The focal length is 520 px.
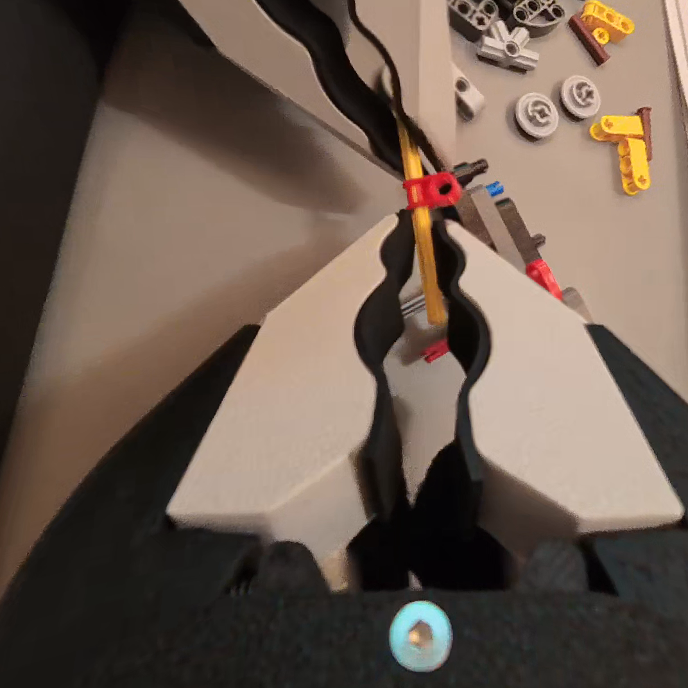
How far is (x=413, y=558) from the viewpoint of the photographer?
16.6 cm

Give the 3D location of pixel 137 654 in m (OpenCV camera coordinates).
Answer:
(-0.018, 0.028, 0.056)

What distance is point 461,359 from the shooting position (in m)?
0.108

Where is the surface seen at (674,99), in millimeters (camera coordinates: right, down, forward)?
(150, -111, 200)

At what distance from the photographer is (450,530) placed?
0.167m

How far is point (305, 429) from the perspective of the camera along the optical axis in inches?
3.13

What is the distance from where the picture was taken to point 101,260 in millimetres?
157

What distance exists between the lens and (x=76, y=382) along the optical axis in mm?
155

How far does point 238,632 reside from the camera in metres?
0.056

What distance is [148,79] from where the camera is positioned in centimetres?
16.2

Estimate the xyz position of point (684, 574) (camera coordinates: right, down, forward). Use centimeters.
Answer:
(3.9, 2.6, 5.6)

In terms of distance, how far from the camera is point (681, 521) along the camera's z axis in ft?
0.199
